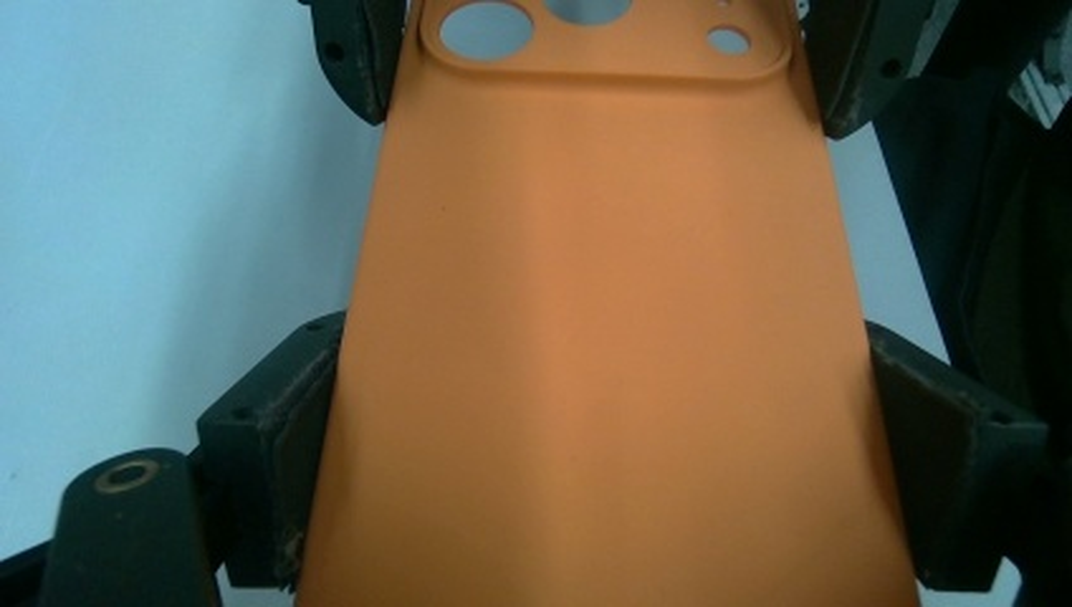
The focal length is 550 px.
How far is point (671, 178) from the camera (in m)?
0.081
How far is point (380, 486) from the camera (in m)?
0.064
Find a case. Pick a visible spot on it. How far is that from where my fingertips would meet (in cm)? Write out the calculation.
Where the fingertips would meet: at (583, 340), depth ≈ 11.4 cm
Case: at (608, 330), depth ≈ 7.2 cm
Forward = object depth - fingertip depth = 7.2 - 11.4 = -4.2 cm
Right of the fingertips ≈ 0.0 cm
Down from the fingertips ≈ -0.4 cm
Straight-line distance = √(forward² + right² + down²) = √((-4.2)² + 0.0² + (-0.4)²) = 4.2 cm
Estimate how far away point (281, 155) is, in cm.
18.4
